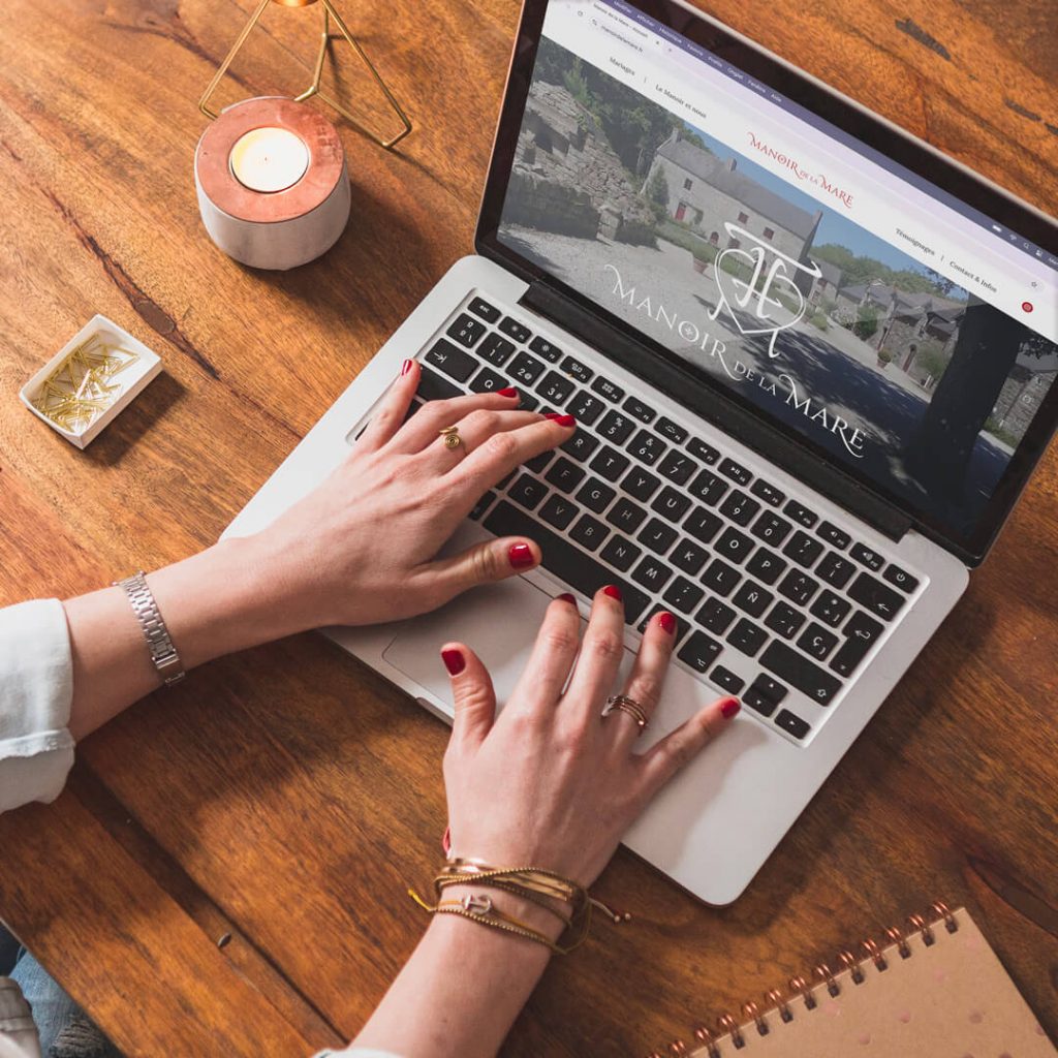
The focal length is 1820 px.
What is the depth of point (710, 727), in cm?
87.9
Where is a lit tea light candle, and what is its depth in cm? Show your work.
Location: (269, 159)
Edge pixels: (229, 162), (308, 156)
Apparent size = sqrt((308 - 229)**2 + (162 - 156)**2) = 79 px
Actual size ~ 4.1 cm
Distance from the camera = focal length * actual size / apparent size = 1820 * 4.1 / 79 = 94.5 cm
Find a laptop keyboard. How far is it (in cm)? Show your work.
Location: (677, 529)
Edge pixels: (436, 339), (854, 668)
Apparent size = sqrt((854 - 436)**2 + (668 - 339)**2) = 532 px
Actual size ~ 26.8 cm
Distance from the camera = focal length * actual size / apparent size = 1820 * 26.8 / 532 = 91.7 cm
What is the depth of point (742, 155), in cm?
86.2
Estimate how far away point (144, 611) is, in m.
0.880
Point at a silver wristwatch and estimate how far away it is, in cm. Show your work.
Location: (152, 628)
Edge pixels: (130, 577), (177, 682)
Apparent size = sqrt((177 - 130)**2 + (682 - 577)**2) = 115 px
Actual size ~ 5.6 cm
Distance from the camera = focal length * actual size / apparent size = 1820 * 5.6 / 115 = 88.6 cm
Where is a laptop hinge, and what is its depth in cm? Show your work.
Location: (718, 410)
Edge pixels: (528, 290), (906, 531)
Apparent size = sqrt((906 - 528)**2 + (531 - 290)**2) = 448 px
Actual size ~ 23.1 cm
Distance from the camera = focal length * actual size / apparent size = 1820 * 23.1 / 448 = 93.8 cm
